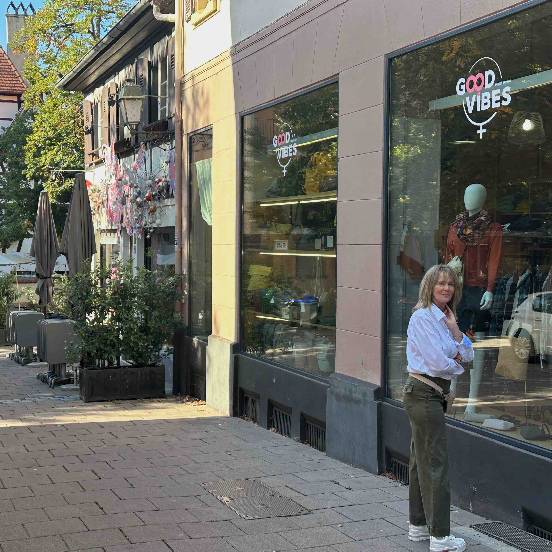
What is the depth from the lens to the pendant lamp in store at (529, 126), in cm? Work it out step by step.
Edge pixels: (507, 138), (546, 138)
True span parallel to the image plane: about 24.4 cm
Span in the image = 546 - 507 = 39 px
Focal length: about 770 px
Depth = focal length * true span / span in the image = 770 * 24.4 / 39 = 481.7 cm
